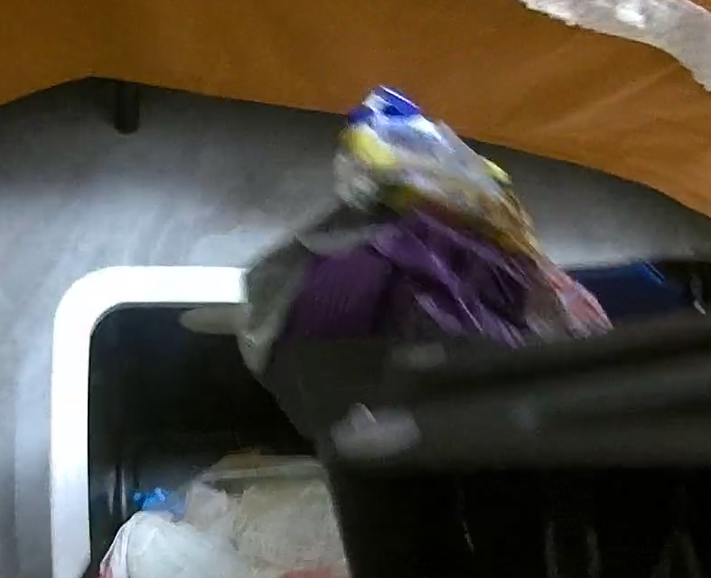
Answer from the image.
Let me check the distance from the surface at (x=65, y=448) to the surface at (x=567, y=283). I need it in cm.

19.9 centimeters

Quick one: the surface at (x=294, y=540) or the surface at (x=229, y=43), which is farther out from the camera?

the surface at (x=229, y=43)

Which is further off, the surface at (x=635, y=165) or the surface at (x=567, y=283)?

the surface at (x=635, y=165)

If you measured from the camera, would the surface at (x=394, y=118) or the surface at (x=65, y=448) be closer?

the surface at (x=394, y=118)

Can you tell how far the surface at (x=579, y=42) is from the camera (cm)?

49.5 centimeters

